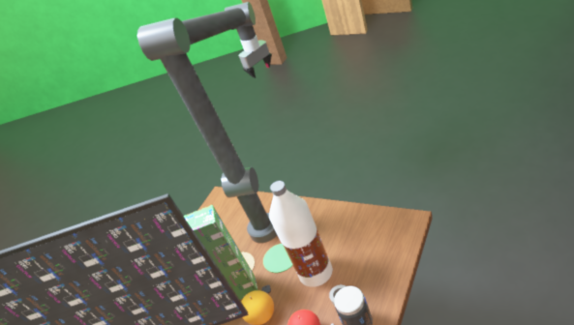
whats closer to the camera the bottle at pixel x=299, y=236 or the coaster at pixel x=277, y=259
the bottle
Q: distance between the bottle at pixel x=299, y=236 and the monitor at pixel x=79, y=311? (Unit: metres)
0.444 metres
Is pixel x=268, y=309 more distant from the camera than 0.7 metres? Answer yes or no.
yes
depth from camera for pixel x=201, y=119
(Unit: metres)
1.065 metres
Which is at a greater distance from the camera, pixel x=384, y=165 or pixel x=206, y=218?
pixel x=384, y=165
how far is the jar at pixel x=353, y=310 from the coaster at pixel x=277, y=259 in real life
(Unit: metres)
0.342 metres
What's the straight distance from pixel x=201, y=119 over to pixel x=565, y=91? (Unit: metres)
2.093 metres
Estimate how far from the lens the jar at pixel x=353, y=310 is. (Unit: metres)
0.953 metres
